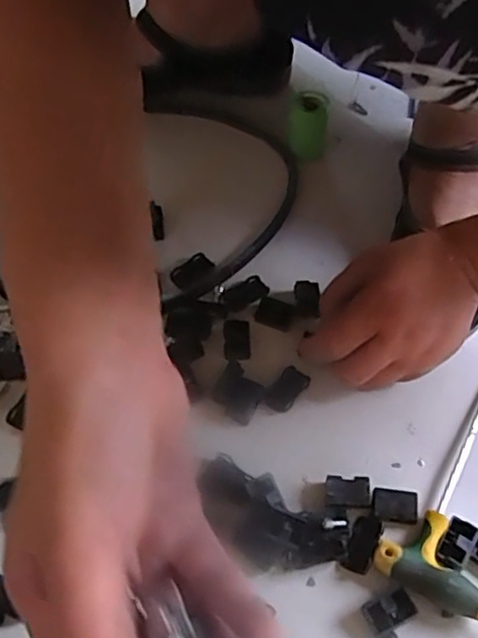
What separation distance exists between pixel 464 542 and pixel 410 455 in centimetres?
6.5

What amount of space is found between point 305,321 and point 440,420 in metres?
0.118

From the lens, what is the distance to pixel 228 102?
0.552m

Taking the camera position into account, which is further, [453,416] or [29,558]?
[453,416]

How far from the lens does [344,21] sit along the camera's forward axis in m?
0.172

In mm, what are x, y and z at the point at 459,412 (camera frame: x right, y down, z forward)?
(155, 66, 432)

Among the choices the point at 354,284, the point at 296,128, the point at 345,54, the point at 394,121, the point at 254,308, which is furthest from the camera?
the point at 394,121

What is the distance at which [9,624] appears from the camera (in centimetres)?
35.6

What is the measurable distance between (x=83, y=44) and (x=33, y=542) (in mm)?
208

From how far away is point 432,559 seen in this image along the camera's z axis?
0.360 m

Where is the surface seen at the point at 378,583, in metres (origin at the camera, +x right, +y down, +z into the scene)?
(0.082, 0.155, 0.362)

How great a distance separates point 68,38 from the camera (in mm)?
277

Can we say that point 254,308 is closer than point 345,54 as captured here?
No

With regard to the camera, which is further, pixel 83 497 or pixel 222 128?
pixel 222 128

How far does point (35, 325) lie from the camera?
217 mm

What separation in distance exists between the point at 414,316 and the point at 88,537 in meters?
0.259

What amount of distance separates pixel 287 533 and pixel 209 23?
1.358 feet

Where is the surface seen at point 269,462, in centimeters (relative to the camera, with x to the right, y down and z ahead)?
(2.0, 9.4, 40.8)

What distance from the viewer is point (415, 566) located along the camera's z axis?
35.3 cm

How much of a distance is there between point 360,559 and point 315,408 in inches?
4.09

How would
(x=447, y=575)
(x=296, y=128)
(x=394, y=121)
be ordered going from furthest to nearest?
(x=394, y=121)
(x=296, y=128)
(x=447, y=575)

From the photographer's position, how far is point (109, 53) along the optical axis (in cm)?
28.6

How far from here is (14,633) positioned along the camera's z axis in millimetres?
355
